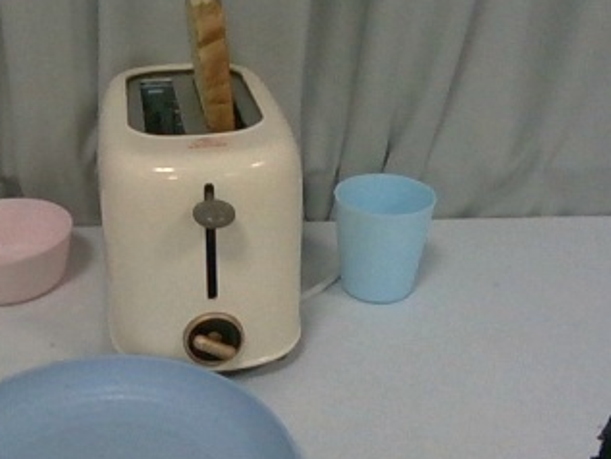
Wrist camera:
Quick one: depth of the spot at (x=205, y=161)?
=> 45.0 cm
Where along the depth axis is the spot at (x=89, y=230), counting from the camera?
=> 68.8 cm
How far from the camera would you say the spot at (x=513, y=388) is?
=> 53.1 cm
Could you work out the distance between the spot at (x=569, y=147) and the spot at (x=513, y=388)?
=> 26.9 cm
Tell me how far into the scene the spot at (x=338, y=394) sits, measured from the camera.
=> 51.3 cm
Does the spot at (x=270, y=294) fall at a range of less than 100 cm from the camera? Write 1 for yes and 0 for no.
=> 1
